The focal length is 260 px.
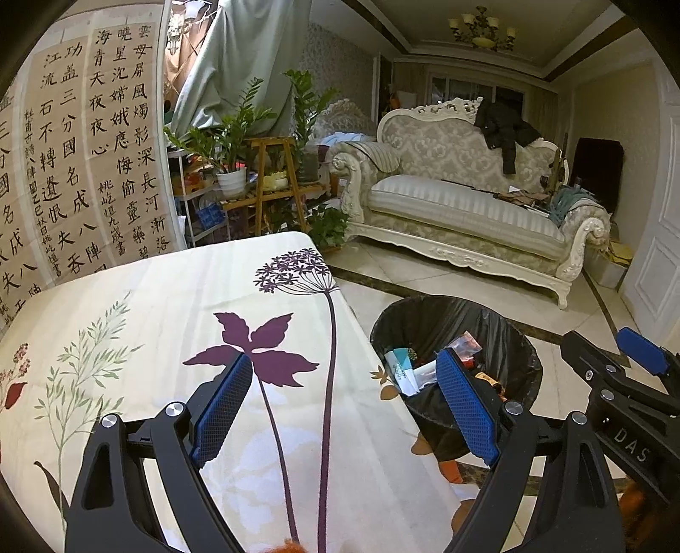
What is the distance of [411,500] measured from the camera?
13.2 cm

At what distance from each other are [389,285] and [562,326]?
3.691ft

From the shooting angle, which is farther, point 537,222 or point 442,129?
point 442,129

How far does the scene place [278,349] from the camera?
9.91 inches

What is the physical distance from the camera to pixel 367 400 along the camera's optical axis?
20.5 cm

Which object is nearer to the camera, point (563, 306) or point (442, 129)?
point (563, 306)

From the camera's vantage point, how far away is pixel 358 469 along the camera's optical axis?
155 millimetres

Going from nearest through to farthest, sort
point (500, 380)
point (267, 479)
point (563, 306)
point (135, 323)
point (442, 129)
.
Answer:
point (267, 479)
point (135, 323)
point (500, 380)
point (563, 306)
point (442, 129)

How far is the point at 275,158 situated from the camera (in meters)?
1.181

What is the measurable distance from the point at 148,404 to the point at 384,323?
345 mm

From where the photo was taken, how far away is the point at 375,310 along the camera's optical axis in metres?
1.279

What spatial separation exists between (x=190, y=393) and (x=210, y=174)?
1.413 m

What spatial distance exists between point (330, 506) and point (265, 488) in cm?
4.8

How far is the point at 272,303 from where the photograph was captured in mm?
308

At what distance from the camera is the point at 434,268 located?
1.599 meters

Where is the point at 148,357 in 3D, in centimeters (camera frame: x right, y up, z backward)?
(-21.6, -7.9, -22.3)

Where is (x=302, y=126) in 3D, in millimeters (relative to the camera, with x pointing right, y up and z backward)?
(-209, 823, -1156)

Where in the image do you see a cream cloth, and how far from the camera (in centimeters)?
(169, 306), 29.6 centimeters
